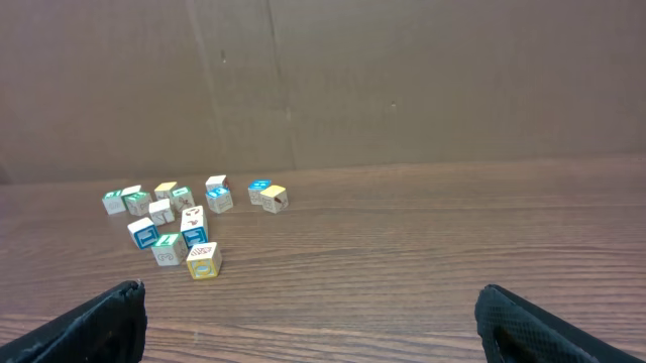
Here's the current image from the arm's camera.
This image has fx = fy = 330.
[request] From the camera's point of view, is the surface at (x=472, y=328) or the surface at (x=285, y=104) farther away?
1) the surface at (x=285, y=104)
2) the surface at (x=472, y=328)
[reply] 1
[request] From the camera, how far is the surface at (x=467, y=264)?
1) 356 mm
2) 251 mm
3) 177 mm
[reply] 1
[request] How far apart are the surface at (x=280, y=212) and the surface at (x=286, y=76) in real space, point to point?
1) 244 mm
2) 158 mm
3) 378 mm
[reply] 1
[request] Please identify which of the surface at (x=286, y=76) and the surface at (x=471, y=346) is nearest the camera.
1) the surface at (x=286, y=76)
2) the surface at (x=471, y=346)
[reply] 2
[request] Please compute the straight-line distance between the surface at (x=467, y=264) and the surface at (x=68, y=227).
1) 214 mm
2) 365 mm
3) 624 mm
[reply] 3
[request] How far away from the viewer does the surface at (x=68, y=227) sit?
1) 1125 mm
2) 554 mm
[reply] 2
